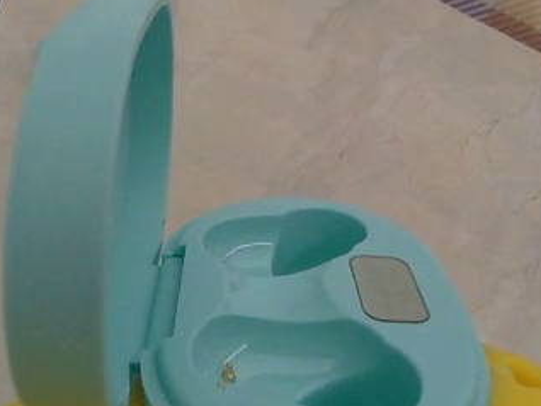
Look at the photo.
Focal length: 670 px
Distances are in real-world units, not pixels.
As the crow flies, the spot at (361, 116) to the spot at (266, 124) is 8 cm.
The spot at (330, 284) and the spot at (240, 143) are 38 cm apart.
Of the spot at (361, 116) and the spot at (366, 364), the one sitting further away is the spot at (361, 116).
